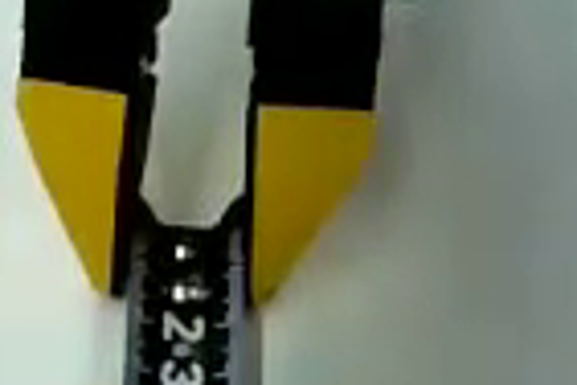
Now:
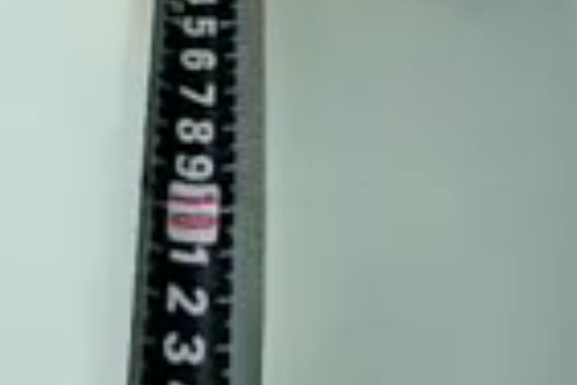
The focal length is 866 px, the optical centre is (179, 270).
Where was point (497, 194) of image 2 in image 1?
[495, 195]
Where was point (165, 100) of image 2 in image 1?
moved
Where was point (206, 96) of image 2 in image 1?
moved
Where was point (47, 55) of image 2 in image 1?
hidden
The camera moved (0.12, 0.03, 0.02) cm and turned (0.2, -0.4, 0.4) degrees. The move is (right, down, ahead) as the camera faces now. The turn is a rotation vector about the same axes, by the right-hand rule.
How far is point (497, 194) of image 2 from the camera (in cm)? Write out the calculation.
Same point in image 1: (495, 195)
Lens distortion: too large to triangulate
Depth by eye ≈ 20.4 cm
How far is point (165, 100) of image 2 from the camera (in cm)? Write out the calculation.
Same point in image 1: it moved, so can't triangulate
Depth by eye ≈ 20.4 cm
